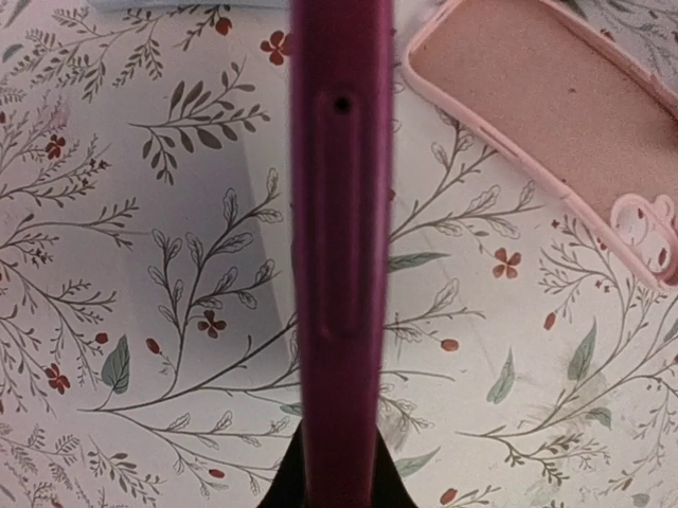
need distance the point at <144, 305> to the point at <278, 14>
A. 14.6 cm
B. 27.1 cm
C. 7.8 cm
A
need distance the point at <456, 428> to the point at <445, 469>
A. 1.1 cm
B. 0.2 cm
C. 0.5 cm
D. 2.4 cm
D
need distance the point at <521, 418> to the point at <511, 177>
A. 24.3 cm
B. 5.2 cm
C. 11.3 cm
C
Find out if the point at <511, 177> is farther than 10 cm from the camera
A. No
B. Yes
B
